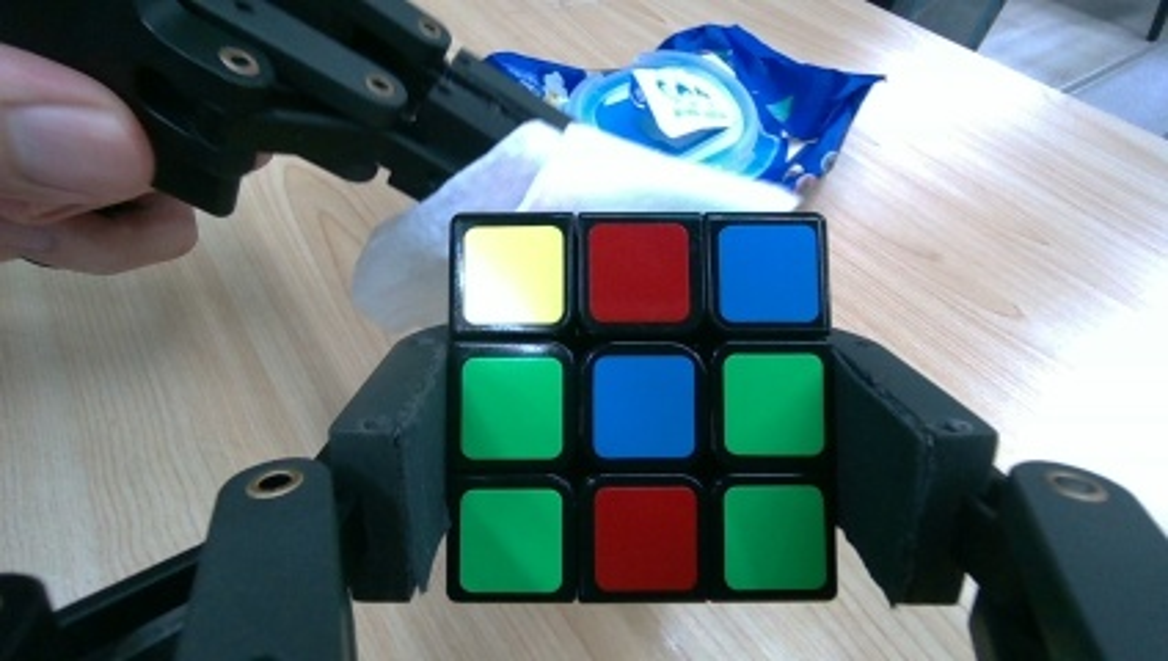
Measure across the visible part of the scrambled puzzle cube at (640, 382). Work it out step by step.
True span ≈ 5.5 cm
Opposite edges: (640, 216), (640, 599)
Span in pixels = 599 - 216 = 383 px
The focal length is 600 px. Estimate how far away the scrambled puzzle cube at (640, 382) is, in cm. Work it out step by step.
Distance from the camera = focal length · true span / span in pixels = 600 · 5.5 / 383 = 8.6 cm
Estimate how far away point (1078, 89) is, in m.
1.970
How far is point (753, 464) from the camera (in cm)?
8.3
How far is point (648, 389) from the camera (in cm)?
8.5
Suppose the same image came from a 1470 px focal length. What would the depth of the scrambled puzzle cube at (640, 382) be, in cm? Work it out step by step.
Distance from the camera = focal length · true span / span in pixels = 1470 · 5.5 / 383 = 21.1 cm
